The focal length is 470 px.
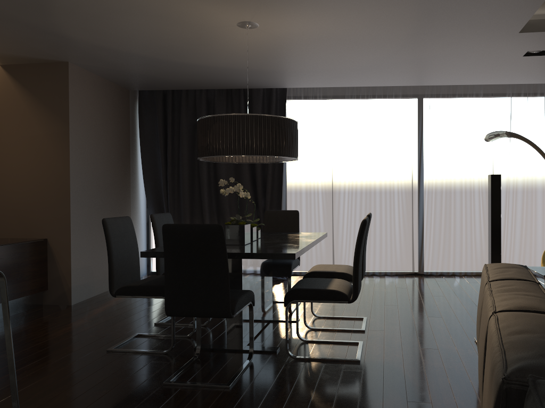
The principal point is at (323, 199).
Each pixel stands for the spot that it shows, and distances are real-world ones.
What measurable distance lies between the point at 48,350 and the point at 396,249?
4.30 metres

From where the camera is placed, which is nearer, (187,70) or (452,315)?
(452,315)

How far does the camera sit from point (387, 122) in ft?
21.1

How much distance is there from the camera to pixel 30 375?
295 centimetres

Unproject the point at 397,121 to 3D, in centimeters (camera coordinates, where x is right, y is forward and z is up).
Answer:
(101, 638, 106)

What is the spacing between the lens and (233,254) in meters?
3.00

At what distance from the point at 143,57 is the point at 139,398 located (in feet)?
10.9

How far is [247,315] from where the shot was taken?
11.4ft

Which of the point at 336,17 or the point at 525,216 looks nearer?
the point at 336,17

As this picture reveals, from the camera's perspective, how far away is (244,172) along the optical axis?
6298 millimetres

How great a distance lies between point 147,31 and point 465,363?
140 inches

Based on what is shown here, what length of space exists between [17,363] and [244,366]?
1.56m

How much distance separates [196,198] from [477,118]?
3.96 metres

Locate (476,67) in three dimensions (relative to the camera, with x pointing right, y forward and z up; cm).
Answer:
(165, 507, 143)

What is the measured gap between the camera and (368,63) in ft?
16.1

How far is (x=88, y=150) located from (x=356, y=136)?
3.34m

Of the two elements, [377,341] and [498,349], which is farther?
[377,341]

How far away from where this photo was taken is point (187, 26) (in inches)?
149

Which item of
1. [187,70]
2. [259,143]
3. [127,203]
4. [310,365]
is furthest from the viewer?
[127,203]

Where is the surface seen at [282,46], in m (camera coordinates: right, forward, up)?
(-0.38, 4.32, 1.41)

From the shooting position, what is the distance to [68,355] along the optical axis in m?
3.31

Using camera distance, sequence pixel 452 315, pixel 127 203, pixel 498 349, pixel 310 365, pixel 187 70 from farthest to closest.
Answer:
1. pixel 127 203
2. pixel 187 70
3. pixel 452 315
4. pixel 310 365
5. pixel 498 349

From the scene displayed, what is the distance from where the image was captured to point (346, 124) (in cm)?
639
